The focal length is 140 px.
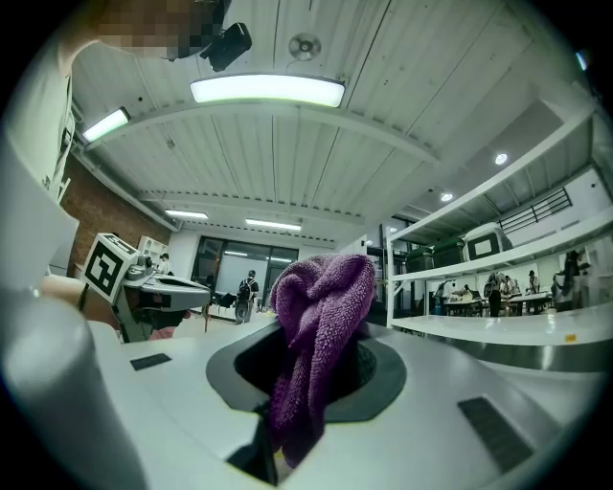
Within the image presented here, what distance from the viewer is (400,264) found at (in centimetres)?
545.6

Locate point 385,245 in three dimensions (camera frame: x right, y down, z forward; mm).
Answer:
(3139, -31, 5524)

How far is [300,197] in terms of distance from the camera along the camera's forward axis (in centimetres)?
262.3

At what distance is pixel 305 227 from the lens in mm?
3950

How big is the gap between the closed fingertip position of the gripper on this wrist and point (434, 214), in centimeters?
130.4

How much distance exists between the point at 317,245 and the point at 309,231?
2.453 ft

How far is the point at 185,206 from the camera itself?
309.2cm

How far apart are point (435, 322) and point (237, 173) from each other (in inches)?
123.15

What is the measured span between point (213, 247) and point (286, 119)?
15.279 feet

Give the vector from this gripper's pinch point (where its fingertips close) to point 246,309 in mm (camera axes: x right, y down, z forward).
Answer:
(-1356, 1345, 2807)

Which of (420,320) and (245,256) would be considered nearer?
(420,320)

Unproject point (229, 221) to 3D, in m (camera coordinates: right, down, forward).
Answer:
(-2.343, -0.733, 3.964)

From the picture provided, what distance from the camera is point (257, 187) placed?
7.884 feet

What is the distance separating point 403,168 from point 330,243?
339.3 cm

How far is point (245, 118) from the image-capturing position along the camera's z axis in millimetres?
1211

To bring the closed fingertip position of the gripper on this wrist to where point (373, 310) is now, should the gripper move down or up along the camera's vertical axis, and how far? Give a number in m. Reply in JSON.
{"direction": "down", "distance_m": 0.903}

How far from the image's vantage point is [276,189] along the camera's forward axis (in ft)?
8.088

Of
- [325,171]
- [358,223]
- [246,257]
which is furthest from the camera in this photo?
[246,257]

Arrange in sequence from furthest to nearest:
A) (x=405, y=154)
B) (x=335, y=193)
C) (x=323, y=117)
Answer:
1. (x=335, y=193)
2. (x=405, y=154)
3. (x=323, y=117)

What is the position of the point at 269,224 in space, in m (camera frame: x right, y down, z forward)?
(-0.838, -0.471, 3.052)

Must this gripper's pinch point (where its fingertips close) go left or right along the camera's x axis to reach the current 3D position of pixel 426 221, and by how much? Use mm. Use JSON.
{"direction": "right", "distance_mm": 968}

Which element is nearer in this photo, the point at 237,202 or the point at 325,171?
the point at 325,171

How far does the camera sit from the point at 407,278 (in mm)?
1127

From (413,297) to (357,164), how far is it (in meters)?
6.031

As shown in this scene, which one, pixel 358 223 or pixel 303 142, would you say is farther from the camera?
pixel 358 223

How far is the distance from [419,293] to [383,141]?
652.9 cm

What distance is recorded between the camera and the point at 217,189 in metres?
2.505
